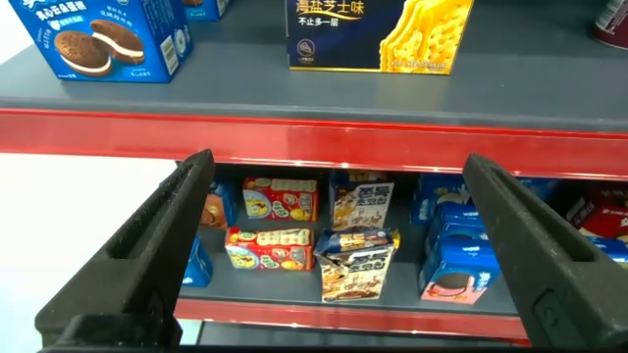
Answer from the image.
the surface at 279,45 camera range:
328 millimeters
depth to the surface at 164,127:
255 millimeters
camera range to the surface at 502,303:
543 millimeters
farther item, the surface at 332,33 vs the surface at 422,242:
the surface at 422,242
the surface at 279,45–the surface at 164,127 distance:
146 millimeters
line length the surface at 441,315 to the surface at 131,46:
556 millimeters
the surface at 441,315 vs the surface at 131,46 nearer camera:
the surface at 131,46
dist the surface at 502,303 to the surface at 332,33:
526 millimeters
